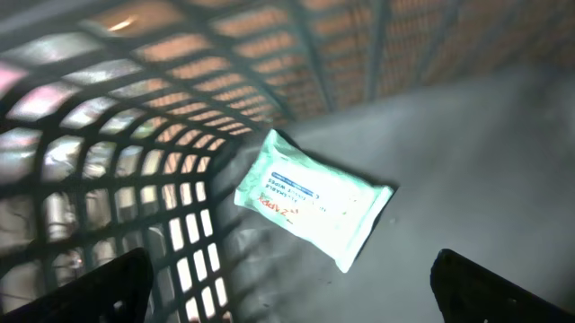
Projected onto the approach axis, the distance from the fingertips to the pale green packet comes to 6.0 in.
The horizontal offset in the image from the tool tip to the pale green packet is 1.1 in to the right.
